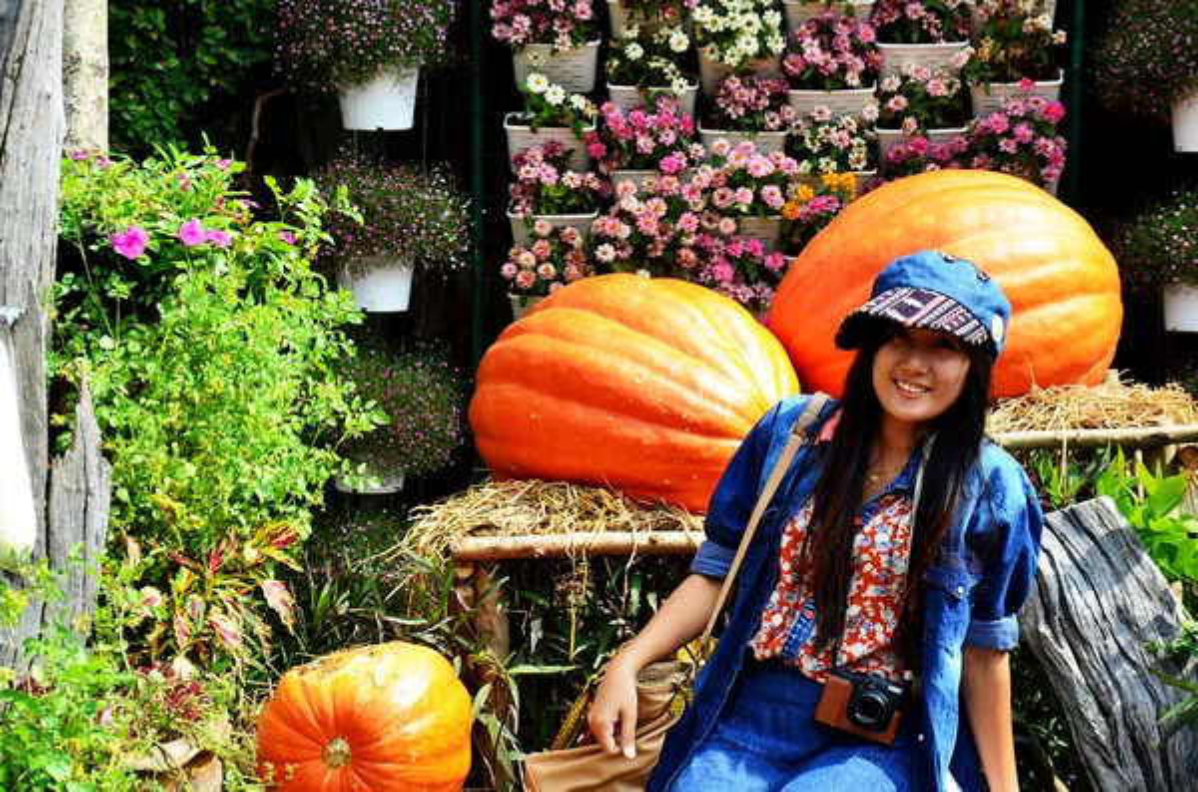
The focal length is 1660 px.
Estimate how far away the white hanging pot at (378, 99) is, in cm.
506.6
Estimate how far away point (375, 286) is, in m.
5.094
